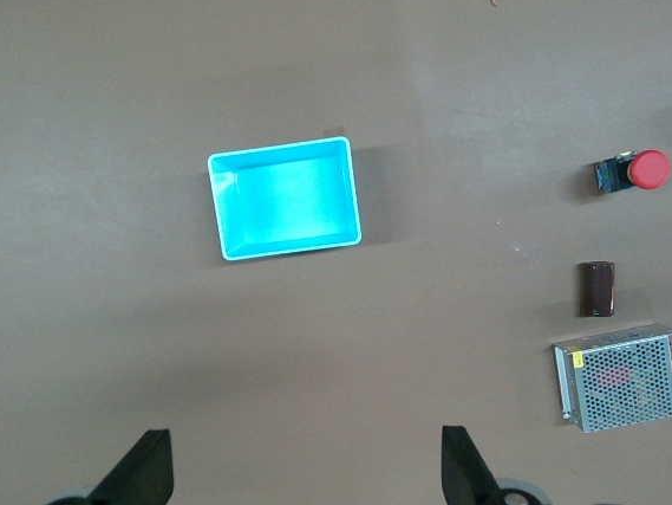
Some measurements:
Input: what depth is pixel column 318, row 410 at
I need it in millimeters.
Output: About 558 mm.
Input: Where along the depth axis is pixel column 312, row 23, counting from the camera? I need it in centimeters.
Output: Roughly 51.5 cm from the viewpoint.
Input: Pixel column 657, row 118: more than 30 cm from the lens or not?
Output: Yep
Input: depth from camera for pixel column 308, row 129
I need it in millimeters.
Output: Somewhere near 527 mm.
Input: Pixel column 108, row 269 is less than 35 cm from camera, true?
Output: Nope
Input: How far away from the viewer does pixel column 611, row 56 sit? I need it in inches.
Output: 20.2 in from the camera.
